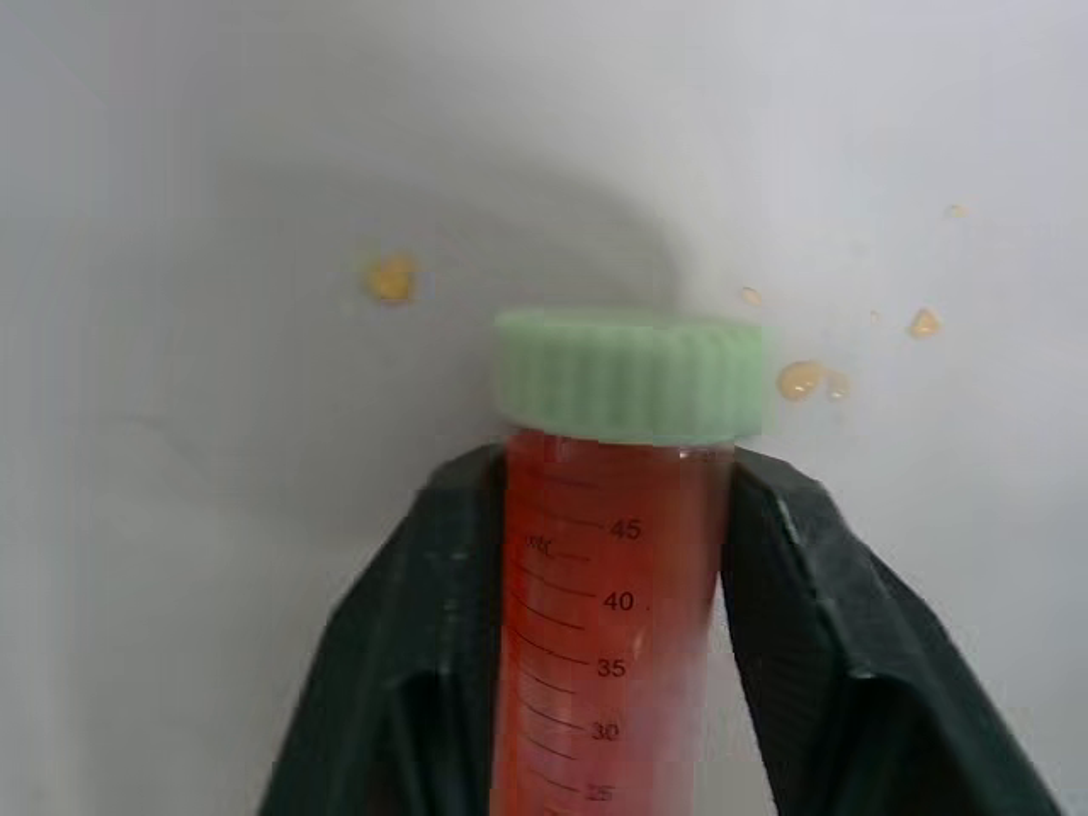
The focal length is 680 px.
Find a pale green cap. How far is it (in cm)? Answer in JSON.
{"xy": [629, 378], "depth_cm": 8.0}
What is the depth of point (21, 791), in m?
0.11
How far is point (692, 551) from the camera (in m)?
0.09
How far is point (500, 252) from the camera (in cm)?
9.6
